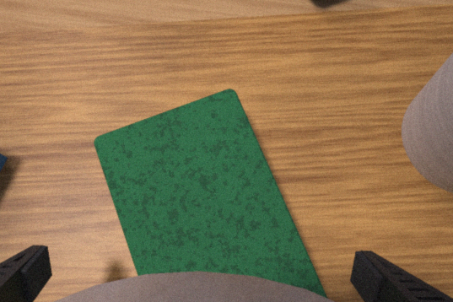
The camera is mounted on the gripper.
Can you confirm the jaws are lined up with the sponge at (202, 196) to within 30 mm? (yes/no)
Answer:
Yes
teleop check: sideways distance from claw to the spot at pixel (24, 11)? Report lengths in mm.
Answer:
100 mm left
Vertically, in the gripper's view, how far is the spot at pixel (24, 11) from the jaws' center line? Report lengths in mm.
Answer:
94 mm up
